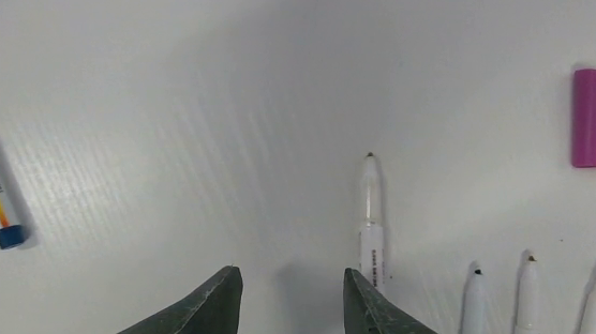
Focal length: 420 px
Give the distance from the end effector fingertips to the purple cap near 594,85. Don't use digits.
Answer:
Six inches.
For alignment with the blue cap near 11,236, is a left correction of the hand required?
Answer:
Yes.
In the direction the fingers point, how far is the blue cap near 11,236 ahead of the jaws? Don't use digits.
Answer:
One inch.
